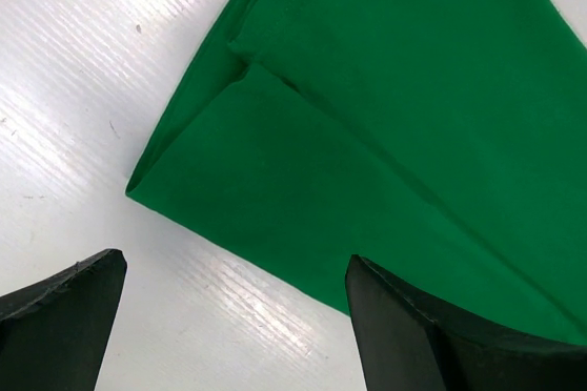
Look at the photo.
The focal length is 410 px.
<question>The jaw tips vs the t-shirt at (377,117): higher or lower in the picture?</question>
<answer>lower</answer>
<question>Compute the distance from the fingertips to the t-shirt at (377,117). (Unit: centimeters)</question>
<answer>14.6</answer>
